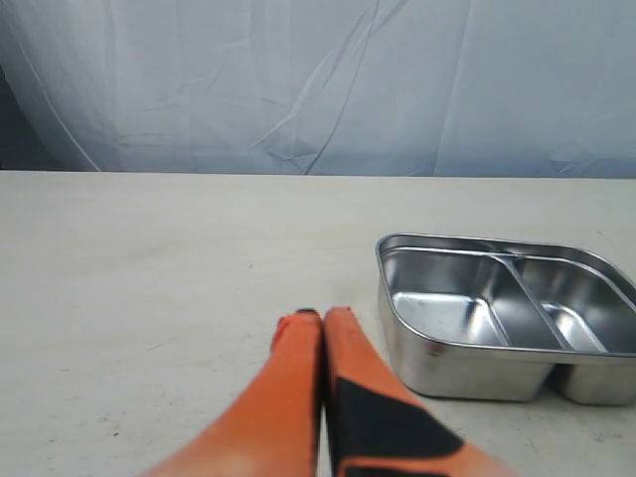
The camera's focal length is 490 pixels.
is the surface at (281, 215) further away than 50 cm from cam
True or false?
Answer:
True
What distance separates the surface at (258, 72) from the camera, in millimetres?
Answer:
It's 696 mm away.
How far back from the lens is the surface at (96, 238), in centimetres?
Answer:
Roughly 51.5 cm.
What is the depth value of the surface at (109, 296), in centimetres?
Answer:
The depth is 43.4 cm.
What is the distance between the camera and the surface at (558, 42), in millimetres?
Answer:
Estimated at 746 mm.
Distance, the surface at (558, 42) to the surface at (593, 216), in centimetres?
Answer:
Around 26.9 cm.
